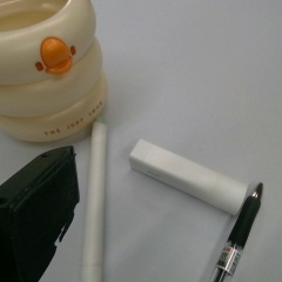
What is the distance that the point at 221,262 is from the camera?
0.533 ft

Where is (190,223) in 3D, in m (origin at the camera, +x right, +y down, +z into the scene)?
(0.037, 0.061, 0.185)

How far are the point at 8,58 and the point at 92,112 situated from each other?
0.08 metres

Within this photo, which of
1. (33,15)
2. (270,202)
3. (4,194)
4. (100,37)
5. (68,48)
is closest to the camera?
(4,194)

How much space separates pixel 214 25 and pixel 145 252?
0.933 feet

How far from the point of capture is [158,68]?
27.6cm

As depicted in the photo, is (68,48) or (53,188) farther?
(68,48)

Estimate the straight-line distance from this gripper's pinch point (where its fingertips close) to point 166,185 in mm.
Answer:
94

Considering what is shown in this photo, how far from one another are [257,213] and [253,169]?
37 millimetres

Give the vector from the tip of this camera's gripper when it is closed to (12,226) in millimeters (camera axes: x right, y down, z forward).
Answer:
(-50, 12, -50)

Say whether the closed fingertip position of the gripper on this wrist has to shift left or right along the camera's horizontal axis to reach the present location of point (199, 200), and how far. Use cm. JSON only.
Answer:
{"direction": "right", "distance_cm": 2.5}

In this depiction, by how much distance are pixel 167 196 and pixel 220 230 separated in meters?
0.05

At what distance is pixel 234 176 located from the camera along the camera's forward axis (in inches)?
8.07

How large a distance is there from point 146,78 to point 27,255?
22.5 centimetres

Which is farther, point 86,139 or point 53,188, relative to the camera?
point 86,139

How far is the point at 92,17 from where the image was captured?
0.565 ft

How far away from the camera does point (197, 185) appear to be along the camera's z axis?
18.0 centimetres

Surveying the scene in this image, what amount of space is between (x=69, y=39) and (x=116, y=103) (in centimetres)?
9.6

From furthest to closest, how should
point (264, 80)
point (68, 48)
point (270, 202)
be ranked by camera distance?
point (264, 80) > point (270, 202) > point (68, 48)

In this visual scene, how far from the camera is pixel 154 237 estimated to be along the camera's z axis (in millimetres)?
180

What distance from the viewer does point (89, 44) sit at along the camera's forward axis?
177 millimetres

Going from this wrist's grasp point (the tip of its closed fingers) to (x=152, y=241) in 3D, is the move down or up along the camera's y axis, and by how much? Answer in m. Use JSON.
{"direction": "down", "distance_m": 0.063}

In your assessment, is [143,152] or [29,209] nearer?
[29,209]

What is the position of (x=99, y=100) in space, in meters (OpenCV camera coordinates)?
(-0.034, -0.034, 0.218)

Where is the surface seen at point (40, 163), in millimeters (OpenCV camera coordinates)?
(-31, 7, 82)

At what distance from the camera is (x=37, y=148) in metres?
0.22

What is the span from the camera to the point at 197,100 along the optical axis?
251 mm
